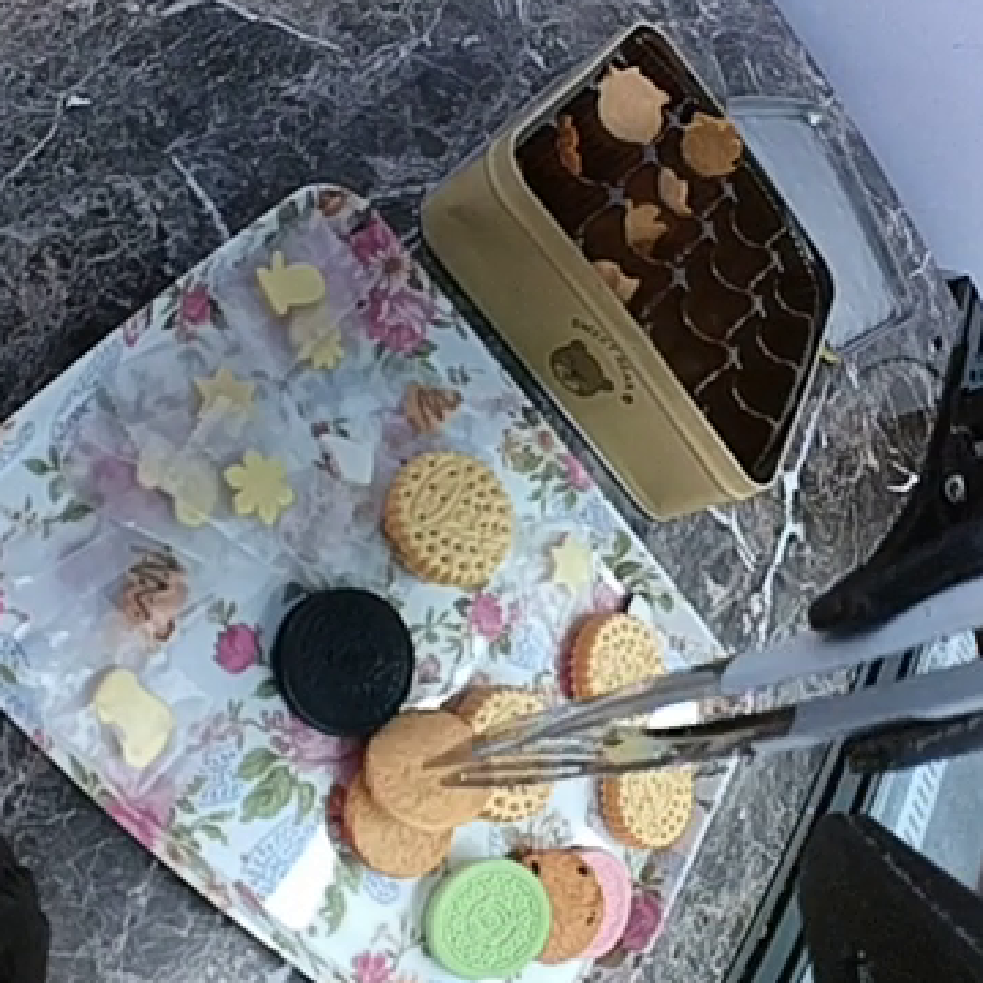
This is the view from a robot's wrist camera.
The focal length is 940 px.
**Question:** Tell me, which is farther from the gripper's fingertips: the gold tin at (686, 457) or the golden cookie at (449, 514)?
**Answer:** The gold tin.

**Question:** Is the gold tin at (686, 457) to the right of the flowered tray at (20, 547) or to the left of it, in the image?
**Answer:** Right.

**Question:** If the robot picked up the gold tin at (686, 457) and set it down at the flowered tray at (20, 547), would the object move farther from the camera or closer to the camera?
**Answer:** Closer.

